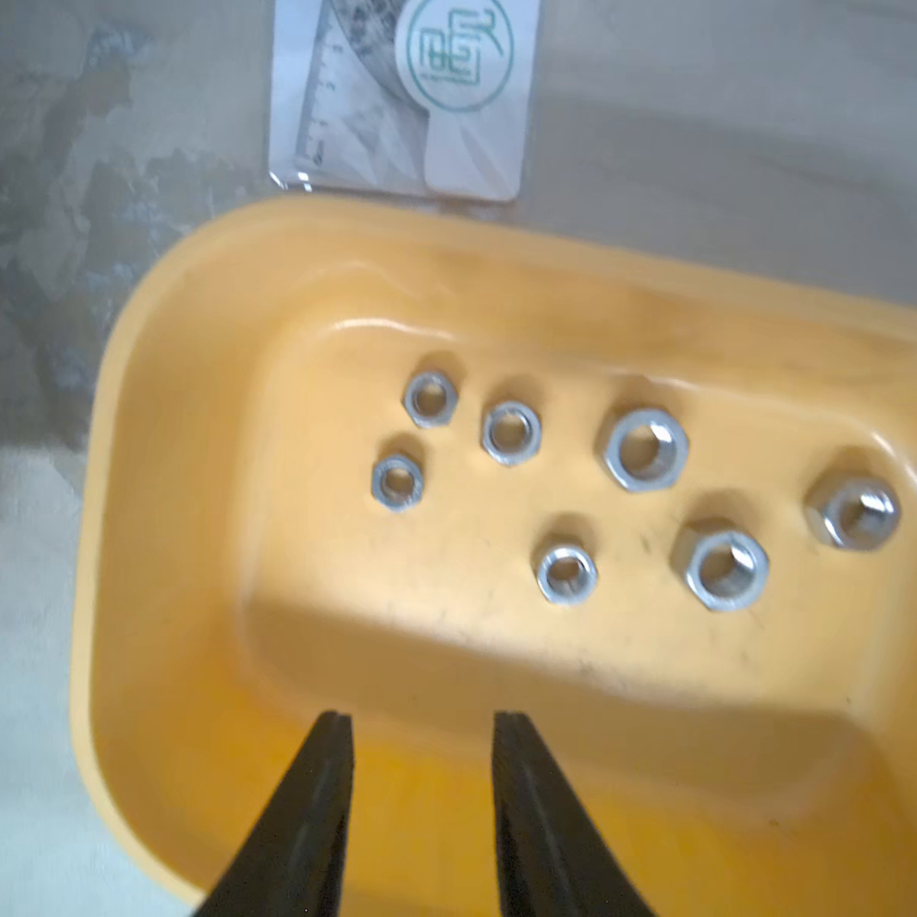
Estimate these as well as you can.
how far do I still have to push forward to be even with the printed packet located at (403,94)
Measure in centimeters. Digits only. 12.4
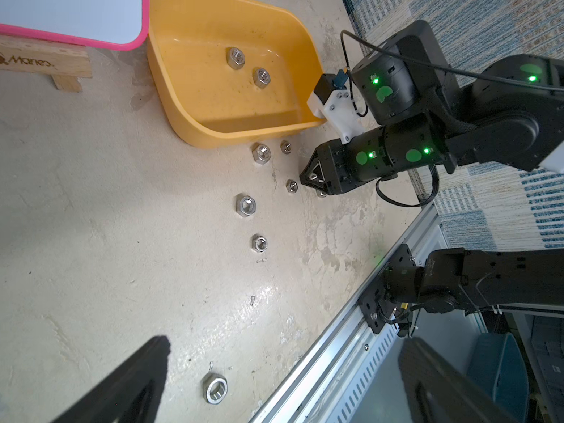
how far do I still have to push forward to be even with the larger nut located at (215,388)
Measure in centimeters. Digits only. 9.4
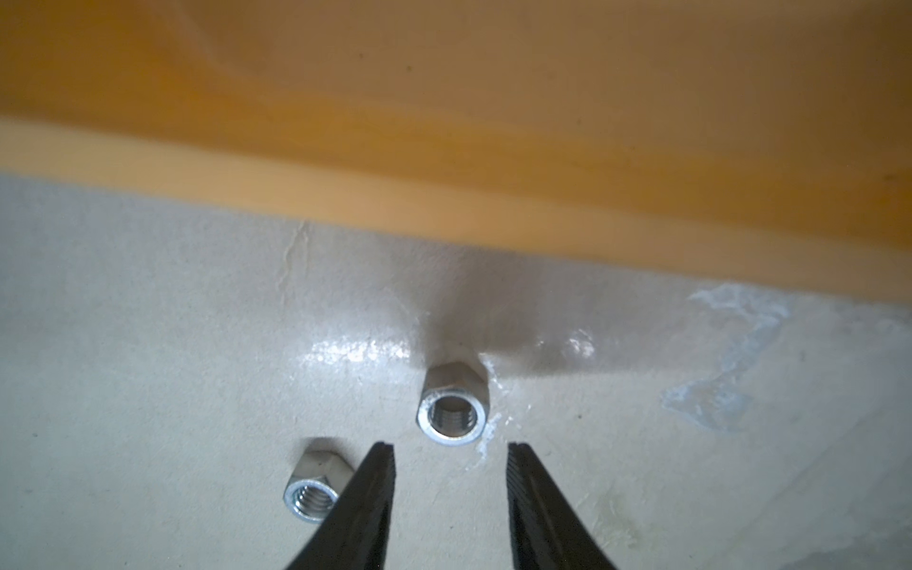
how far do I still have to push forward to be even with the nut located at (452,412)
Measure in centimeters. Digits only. 2.6
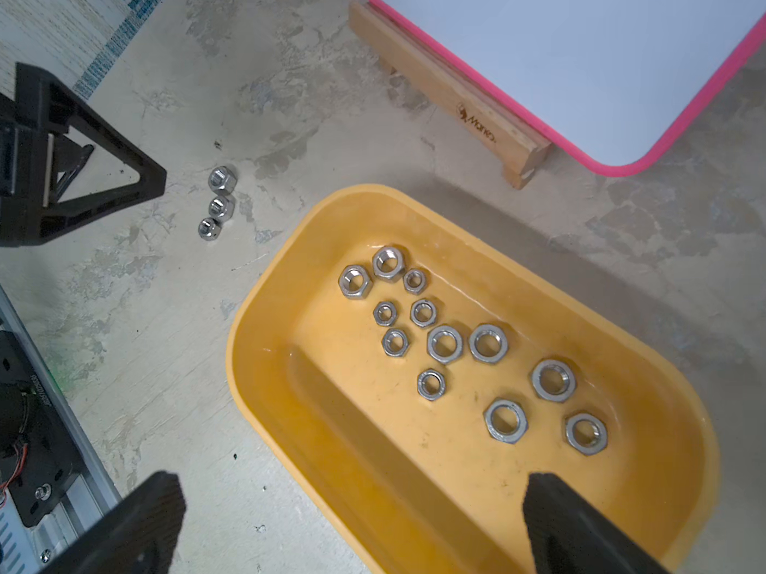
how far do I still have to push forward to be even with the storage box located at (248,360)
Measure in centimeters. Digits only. 14.6
